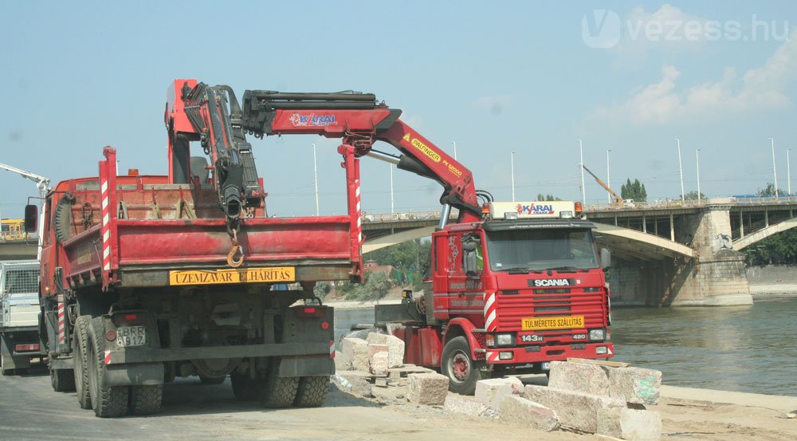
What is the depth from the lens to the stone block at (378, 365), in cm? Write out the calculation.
Edges: (379, 351), (379, 375)
True span parallel to the image plane ~ 36.9 cm
Apparent span = 375 - 351 = 24 px
Focal length ~ 900 px
Distance = focal length * true span / apparent span = 900 * 36.9 / 24 = 1383.8 cm
